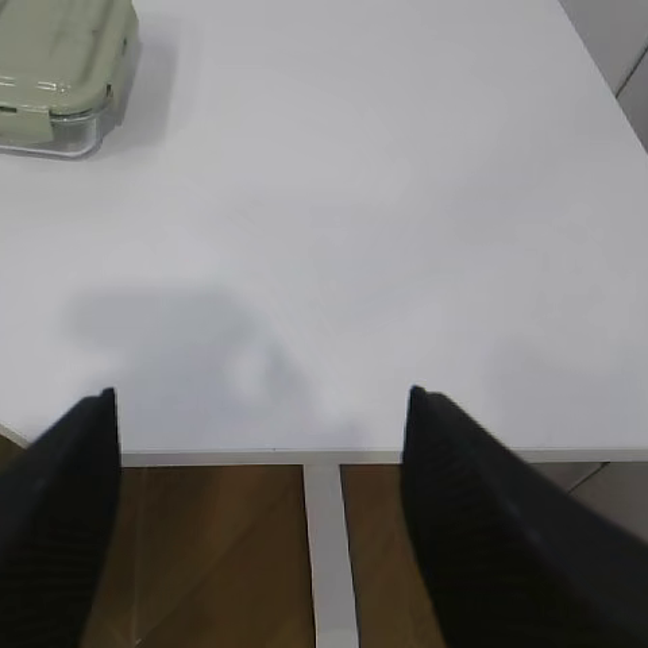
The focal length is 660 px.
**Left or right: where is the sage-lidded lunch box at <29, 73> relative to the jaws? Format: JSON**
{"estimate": "left"}

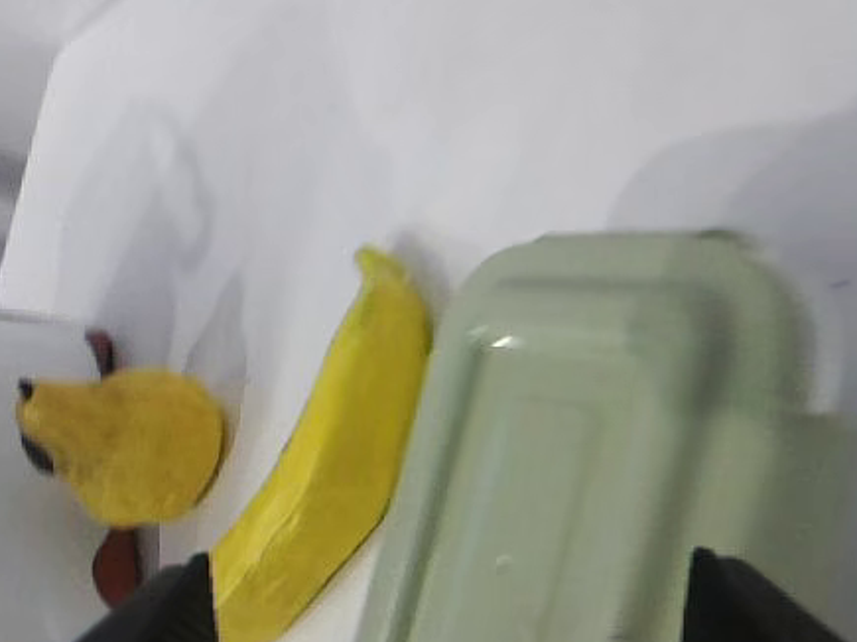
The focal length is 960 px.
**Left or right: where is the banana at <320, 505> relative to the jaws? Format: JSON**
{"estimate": "left"}

